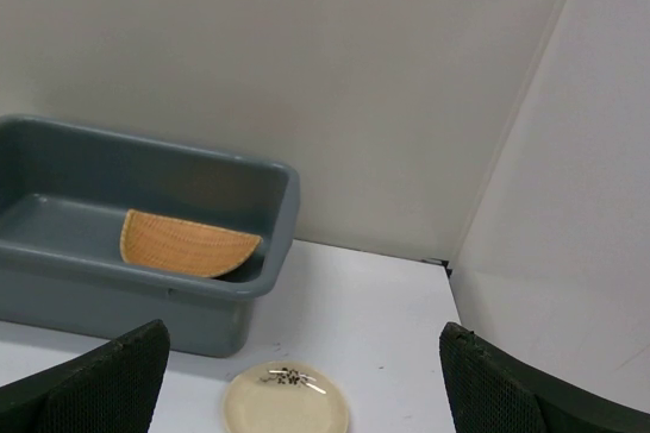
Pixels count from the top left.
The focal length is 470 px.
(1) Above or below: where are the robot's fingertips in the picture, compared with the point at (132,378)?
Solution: Above.
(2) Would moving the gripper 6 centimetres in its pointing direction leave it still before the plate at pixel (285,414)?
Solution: Yep.
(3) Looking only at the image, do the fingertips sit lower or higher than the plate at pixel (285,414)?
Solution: Higher.
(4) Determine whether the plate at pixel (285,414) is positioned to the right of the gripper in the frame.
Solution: Nope.
